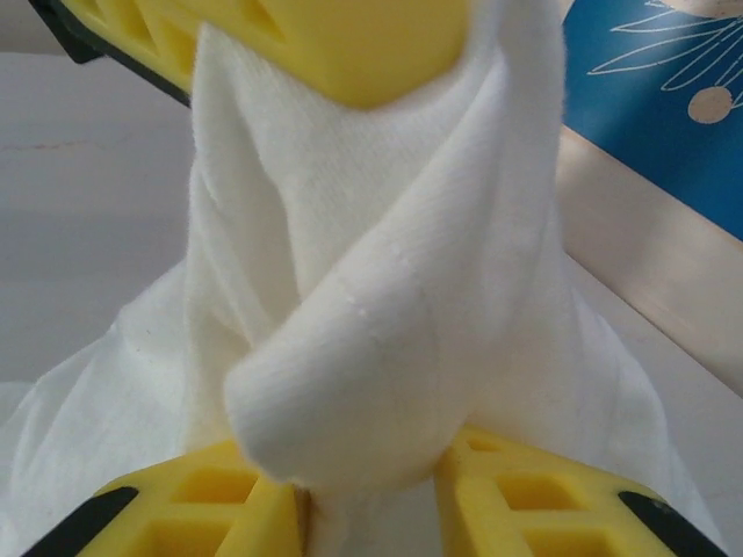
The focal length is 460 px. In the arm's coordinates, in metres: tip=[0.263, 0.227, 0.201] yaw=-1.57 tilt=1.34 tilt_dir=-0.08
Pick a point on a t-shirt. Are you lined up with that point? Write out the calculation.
T-shirt: at (372, 326)
Spot straight below the gripper: (375, 441)
Gap right in the image ≈ -0.017 m
Gap up in the image ≈ -0.013 m (as if seen from straight overhead; perspective puts the point's pixel above the landing spot)
Image right, in the arm's axes = (cos(yaw), sin(yaw)) = (cos(-1.57), sin(-1.57)) = (0.001, -1.000)
Image up, in the arm's axes = (-sin(yaw), cos(yaw)) = (1.000, 0.001)
Move = gap right × image right + gap up × image up = -0.017 × (0.001, -1.000) + (-0.013) × (1.000, 0.001) = (-0.013, 0.017) m
Goal = tip + move = (0.263, 0.227) + (-0.013, 0.017) = (0.250, 0.244) m
Distance to move = √((-0.013)² + 0.017²) = 0.021 m
Lined up (within 0.02 m)? 0.021 ≥ 0.02, so no
